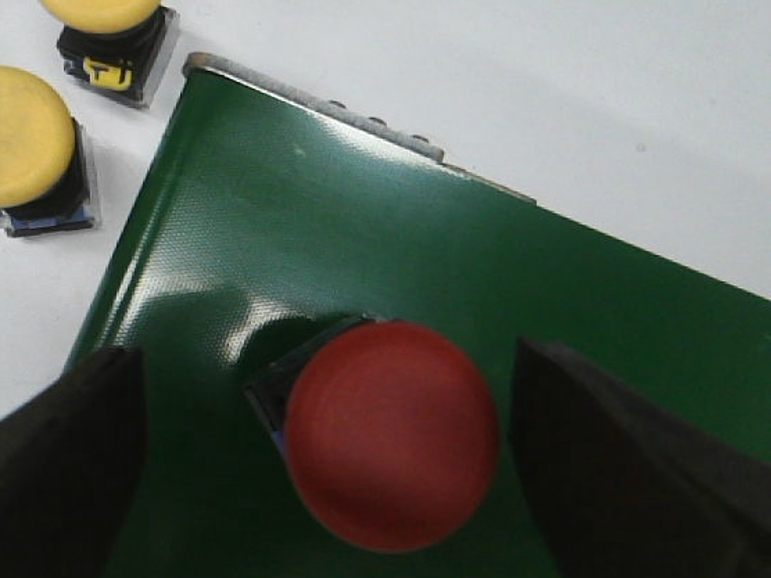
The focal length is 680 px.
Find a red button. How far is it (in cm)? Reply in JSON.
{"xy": [390, 427], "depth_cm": 11.3}
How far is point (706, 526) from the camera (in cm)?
6.9
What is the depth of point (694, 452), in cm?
7.9
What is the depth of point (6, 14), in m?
0.26
